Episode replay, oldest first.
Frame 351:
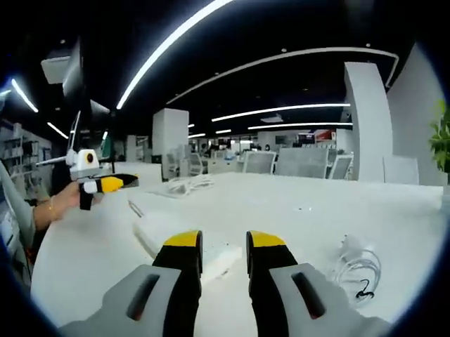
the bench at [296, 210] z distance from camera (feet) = 1.2
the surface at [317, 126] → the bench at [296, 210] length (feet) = 16.2
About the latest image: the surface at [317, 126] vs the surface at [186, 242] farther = surface at [317, 126]
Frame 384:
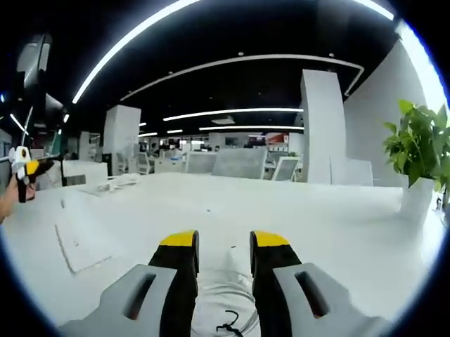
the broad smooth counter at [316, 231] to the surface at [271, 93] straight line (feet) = 12.9
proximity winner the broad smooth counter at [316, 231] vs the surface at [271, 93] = broad smooth counter at [316, 231]
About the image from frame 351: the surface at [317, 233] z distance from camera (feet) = 0.8
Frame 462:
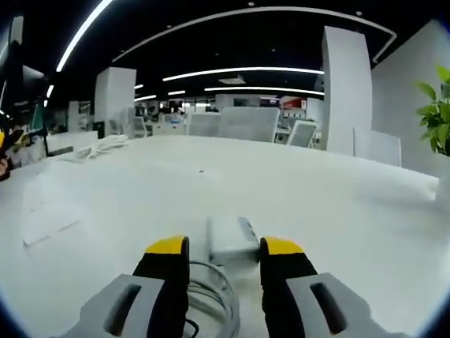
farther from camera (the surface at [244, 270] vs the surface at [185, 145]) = surface at [185, 145]
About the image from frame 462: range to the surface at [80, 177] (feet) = 0.9
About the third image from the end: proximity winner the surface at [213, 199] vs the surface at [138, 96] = surface at [213, 199]
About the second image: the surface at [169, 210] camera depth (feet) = 1.2
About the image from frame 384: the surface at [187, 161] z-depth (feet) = 5.9
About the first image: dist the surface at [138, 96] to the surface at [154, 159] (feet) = 7.1
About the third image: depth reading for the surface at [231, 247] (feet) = 0.3
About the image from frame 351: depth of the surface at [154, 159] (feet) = 14.9
